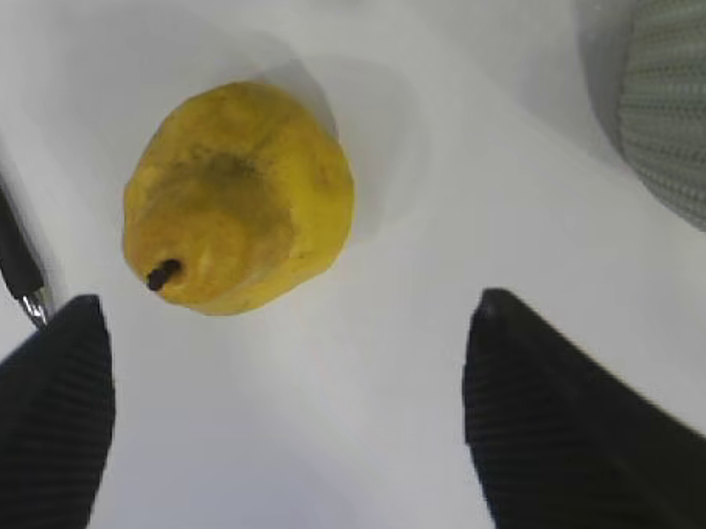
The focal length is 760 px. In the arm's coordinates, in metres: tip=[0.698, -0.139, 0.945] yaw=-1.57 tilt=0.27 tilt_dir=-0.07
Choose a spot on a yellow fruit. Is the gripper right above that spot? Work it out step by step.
Yellow fruit: at (238, 198)
Spot straight below the gripper: (272, 200)
Offset right in the picture ≈ -0.009 m
Offset up in the picture ≈ 0.001 m
Picture right, in the arm's axes = (cos(yaw), sin(yaw)) = (cos(-1.57), sin(-1.57)) = (0.001, -1.000)
Picture up, in the arm's axes = (-sin(yaw), cos(yaw)) = (1.000, 0.001)
Move = offset right × picture right + offset up × picture up = -0.009 × (0.001, -1.000) + 0.001 × (1.000, 0.001) = (0.001, 0.009) m
New position = tip + move = (0.698, -0.139) + (0.001, 0.009) = (0.699, -0.130) m
Distance to move = √(0.001² + 0.009²) = 0.009 m
Lined up (within 0.02 m)? 0.009 < 0.02, so yes
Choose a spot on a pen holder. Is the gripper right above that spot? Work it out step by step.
Pen holder: at (705, 73)
Spot straight below the gripper: (272, 200)
Offset right in the picture ≈ 0.115 m
Offset up in the picture ≈ 0.033 m
Picture right, in the arm's axes = (cos(yaw), sin(yaw)) = (cos(-1.57), sin(-1.57)) = (0.001, -1.000)
Picture up, in the arm's axes = (-sin(yaw), cos(yaw)) = (1.000, 0.001)
Move = offset right × picture right + offset up × picture up = 0.115 × (0.001, -1.000) + 0.033 × (1.000, 0.001) = (0.033, -0.115) m
New position = tip + move = (0.698, -0.139) + (0.033, -0.115) = (0.731, -0.254) m
Distance to move = √(0.033² + (-0.115)²) = 0.120 m
Lined up (within 0.02 m)? 0.120 ≥ 0.02, so no
